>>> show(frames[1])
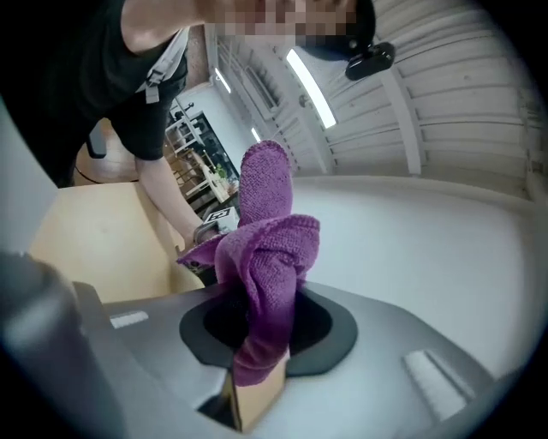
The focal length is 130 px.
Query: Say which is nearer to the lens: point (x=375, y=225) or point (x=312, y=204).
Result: point (x=375, y=225)
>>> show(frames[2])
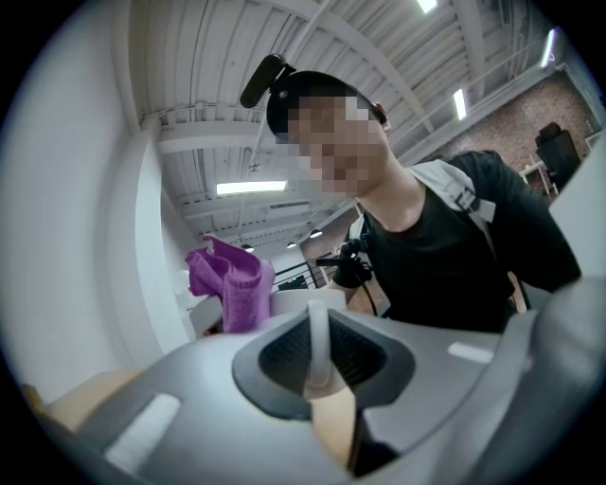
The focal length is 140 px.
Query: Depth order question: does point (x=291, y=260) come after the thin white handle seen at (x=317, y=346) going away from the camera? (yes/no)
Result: yes
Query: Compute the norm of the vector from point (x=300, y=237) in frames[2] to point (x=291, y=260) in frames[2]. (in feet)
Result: 3.6 ft
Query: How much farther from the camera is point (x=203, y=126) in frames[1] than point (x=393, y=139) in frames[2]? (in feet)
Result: 3.6 ft
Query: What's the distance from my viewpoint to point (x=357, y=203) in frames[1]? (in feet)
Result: 4.7 ft
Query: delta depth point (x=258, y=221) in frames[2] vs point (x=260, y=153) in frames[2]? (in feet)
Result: 8.0 ft
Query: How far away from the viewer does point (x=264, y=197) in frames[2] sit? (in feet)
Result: 11.8 ft
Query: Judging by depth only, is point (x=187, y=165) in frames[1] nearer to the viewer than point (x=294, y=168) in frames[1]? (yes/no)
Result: yes
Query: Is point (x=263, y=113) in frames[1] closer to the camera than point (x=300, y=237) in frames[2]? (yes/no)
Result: yes
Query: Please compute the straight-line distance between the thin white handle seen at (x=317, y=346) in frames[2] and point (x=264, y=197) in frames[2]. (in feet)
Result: 12.8 ft
